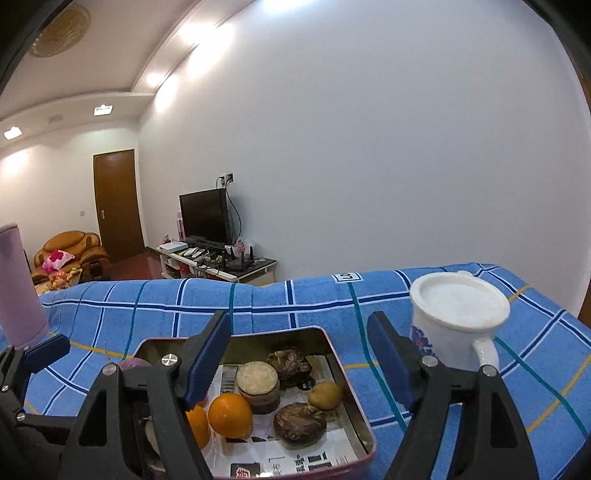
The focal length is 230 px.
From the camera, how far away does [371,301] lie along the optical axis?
0.866 ft

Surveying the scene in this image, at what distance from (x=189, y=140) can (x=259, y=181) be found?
4.024 feet

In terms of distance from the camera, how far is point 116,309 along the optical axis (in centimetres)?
26.0

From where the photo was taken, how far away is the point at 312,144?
1.216 meters

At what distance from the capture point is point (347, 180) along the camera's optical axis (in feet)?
3.774

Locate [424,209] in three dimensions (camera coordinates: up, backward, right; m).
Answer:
(0.212, -0.942, 0.600)

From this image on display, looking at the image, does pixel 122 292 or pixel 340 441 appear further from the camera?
pixel 122 292

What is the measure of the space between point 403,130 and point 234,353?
1.125 meters

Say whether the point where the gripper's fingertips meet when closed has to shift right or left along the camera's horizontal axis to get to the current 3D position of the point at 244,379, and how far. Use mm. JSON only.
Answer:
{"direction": "left", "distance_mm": 47}

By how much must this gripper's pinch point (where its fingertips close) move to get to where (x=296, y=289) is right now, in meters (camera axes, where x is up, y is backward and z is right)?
(-0.008, -0.156, -0.004)

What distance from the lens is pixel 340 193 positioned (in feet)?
3.924

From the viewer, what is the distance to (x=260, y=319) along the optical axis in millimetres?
260

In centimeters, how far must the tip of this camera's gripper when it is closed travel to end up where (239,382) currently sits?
9.4

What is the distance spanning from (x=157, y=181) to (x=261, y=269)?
2.538 metres

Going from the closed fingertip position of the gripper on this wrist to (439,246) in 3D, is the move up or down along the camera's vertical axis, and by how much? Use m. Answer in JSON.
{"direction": "up", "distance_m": 0.074}

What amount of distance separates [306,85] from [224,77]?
968mm

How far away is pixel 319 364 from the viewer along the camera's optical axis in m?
0.218

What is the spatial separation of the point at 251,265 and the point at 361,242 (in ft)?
2.456

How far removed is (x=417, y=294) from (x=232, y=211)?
5.800 feet

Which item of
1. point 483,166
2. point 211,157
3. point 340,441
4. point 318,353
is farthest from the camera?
point 211,157

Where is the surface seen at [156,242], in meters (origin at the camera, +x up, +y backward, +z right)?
(0.209, -3.327, -2.427)

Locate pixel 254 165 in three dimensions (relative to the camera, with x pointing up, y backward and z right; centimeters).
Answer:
(64.2, -152.2, -31.6)

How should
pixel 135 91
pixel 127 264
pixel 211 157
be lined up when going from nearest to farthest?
pixel 211 157, pixel 135 91, pixel 127 264

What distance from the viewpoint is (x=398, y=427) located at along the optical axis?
5.38 inches

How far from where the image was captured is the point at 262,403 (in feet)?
0.519

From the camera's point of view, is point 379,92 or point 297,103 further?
point 297,103
